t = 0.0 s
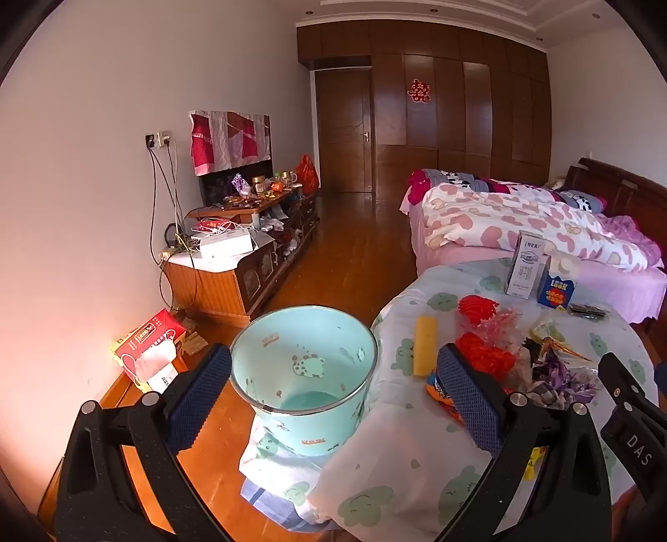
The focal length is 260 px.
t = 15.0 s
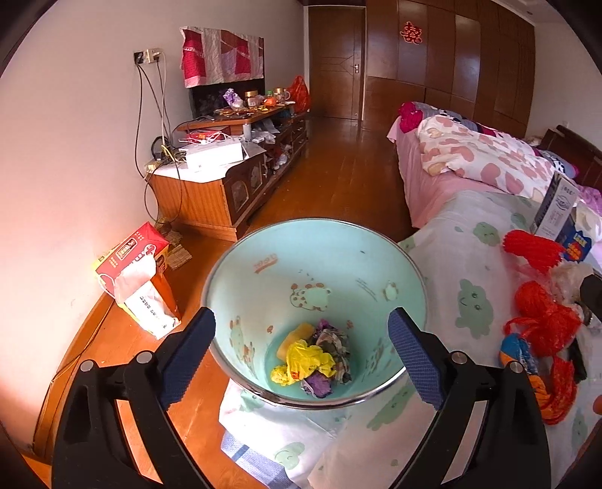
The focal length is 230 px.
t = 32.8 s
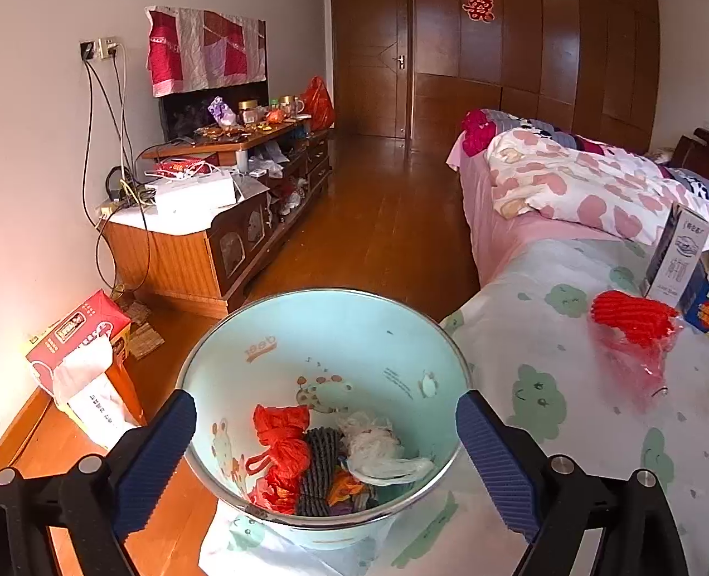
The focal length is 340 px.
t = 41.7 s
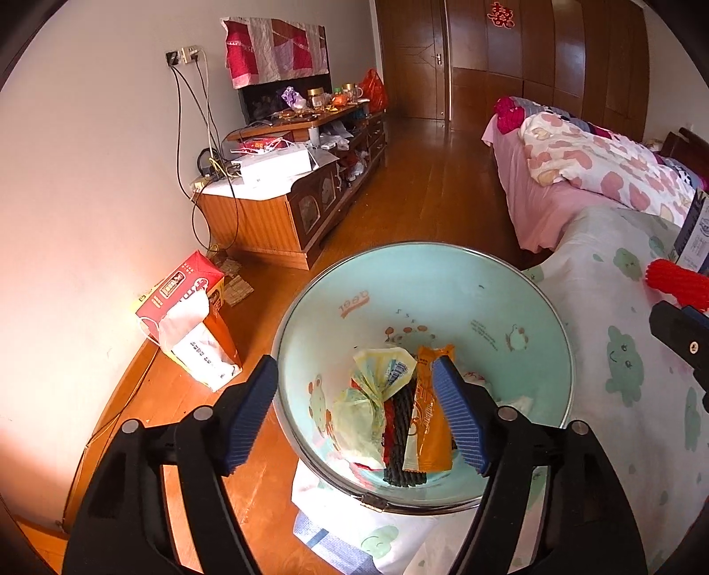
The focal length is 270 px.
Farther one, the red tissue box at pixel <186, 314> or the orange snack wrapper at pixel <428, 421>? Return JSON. {"estimate": "red tissue box"}
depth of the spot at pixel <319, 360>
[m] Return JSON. {"estimate_m": 0.25}
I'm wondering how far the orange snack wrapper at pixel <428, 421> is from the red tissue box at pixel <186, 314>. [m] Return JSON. {"estimate_m": 0.76}
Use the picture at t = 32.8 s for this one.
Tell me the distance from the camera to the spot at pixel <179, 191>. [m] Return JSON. {"estimate_m": 0.86}
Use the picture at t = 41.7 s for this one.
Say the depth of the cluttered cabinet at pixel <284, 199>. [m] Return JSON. {"estimate_m": 0.89}
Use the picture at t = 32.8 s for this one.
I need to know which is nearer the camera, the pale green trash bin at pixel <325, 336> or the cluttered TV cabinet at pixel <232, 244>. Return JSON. {"estimate": "pale green trash bin"}
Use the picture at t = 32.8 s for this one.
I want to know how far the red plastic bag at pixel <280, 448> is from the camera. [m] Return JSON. {"estimate_m": 0.31}
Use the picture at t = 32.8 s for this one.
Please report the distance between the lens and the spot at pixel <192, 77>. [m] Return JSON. {"estimate_m": 1.06}
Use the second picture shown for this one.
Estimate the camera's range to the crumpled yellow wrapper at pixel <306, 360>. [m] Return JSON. {"estimate_m": 0.31}
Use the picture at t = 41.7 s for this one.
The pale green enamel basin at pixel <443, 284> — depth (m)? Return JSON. {"estimate_m": 0.27}
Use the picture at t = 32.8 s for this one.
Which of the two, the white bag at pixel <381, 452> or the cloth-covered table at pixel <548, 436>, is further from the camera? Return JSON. {"estimate": "white bag"}
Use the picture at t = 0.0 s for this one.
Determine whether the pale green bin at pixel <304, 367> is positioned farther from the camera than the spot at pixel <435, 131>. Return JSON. {"estimate": false}
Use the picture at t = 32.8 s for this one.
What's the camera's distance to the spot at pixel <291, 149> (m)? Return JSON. {"estimate_m": 1.67}
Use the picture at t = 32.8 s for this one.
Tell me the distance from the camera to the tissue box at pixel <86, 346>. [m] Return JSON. {"estimate_m": 0.69}
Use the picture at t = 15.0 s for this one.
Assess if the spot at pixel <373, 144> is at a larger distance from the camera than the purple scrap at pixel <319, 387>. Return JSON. {"estimate": true}
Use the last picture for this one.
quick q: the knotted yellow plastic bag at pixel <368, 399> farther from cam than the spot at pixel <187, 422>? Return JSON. {"estimate": true}
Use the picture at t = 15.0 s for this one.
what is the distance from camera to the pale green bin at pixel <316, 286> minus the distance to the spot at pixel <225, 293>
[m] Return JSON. {"estimate_m": 0.12}
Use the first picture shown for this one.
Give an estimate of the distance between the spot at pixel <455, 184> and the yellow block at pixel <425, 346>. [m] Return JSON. {"estimate_m": 1.72}
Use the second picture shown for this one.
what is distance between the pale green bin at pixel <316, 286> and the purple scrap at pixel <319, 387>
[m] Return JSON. {"estimate_m": 0.16}
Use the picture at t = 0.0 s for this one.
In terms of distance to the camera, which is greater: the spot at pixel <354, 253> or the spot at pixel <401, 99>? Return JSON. {"estimate": "spot at pixel <401, 99>"}
